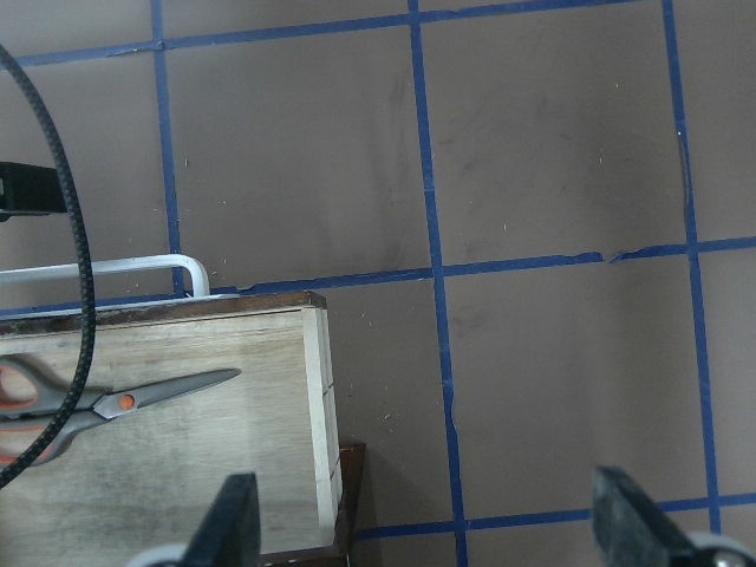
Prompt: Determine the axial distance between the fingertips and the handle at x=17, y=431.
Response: Roughly 22.5 centimetres

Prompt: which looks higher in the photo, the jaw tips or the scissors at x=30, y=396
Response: The scissors at x=30, y=396

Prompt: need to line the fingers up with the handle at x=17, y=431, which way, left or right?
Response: Left

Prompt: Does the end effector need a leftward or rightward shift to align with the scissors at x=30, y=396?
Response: Left

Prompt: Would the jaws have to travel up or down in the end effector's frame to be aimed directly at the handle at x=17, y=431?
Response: Down

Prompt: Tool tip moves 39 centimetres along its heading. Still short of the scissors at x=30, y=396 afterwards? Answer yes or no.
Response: No

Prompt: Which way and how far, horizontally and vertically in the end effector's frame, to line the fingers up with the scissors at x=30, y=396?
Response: Left: 26.6 centimetres / down: 4.6 centimetres

